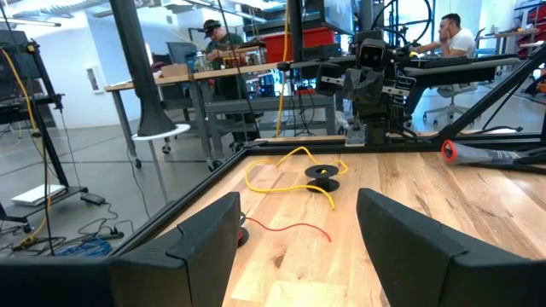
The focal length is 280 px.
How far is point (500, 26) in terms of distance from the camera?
4175 millimetres

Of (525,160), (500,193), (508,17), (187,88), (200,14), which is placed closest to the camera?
(500,193)

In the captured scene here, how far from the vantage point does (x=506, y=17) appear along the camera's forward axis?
4.130 m

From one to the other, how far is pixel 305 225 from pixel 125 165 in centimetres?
341.2

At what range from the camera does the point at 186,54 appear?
334.1 cm

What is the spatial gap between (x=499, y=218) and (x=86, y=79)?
589.1cm

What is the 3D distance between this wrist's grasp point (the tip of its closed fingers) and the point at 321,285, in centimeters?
26.5

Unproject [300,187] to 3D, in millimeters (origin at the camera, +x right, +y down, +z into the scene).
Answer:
(53, 65, 582)

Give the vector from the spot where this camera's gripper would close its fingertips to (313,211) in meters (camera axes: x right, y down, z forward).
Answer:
(0.058, 0.079, 0.382)

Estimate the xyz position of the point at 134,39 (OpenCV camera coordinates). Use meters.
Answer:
(-0.880, -0.727, 1.712)

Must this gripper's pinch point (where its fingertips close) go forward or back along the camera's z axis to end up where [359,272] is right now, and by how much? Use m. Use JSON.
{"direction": "forward", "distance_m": 0.234}

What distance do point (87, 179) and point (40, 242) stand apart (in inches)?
48.61

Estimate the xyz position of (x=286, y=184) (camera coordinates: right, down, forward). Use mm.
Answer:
(24, 63, 610)

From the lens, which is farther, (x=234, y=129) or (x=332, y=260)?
(x=234, y=129)

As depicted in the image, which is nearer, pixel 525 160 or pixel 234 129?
pixel 525 160

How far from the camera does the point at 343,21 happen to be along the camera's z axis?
3.926 feet

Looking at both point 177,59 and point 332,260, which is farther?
point 177,59

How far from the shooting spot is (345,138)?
0.779 meters

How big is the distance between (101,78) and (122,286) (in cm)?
579.5

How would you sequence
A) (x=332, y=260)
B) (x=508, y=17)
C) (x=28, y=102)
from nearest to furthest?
(x=332, y=260)
(x=28, y=102)
(x=508, y=17)

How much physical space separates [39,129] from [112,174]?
99.5 centimetres

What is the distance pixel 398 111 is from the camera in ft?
2.283

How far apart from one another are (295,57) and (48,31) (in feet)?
17.930

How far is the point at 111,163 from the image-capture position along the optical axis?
344.1 cm

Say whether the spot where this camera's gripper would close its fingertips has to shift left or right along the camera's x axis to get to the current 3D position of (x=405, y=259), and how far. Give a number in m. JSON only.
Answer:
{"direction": "right", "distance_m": 0.025}

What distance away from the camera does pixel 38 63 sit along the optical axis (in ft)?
6.968

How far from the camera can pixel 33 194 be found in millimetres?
2288
